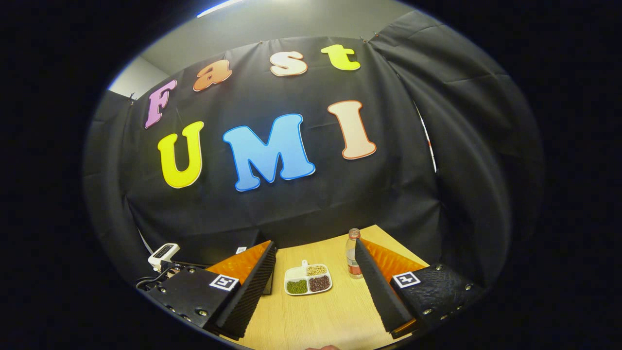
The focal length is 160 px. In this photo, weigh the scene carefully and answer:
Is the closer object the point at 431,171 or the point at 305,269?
the point at 305,269

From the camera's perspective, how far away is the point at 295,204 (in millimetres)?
657

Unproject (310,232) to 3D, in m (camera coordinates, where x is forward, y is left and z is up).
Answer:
(0.680, 0.005, -0.284)

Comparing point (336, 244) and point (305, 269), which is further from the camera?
point (336, 244)

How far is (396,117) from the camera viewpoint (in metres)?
0.639

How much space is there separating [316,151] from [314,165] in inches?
2.57

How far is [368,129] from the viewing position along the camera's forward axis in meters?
0.657

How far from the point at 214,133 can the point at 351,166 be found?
25.11 inches

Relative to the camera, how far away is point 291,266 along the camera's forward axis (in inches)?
20.65

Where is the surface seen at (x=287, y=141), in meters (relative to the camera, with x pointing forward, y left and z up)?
(0.620, 0.098, 0.171)

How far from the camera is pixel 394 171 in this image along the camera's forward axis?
0.690 metres

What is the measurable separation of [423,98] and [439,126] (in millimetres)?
179

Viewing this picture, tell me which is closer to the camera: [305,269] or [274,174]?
[305,269]

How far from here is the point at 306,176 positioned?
649mm

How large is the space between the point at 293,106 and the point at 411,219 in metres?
0.853

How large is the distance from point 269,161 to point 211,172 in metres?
0.280

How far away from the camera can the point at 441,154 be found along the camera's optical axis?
568 mm

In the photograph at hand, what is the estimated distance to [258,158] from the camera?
2.001 feet

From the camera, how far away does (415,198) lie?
66.9 centimetres

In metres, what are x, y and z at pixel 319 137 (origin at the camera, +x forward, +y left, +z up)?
(0.637, -0.034, 0.194)

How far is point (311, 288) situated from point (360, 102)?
0.883 m
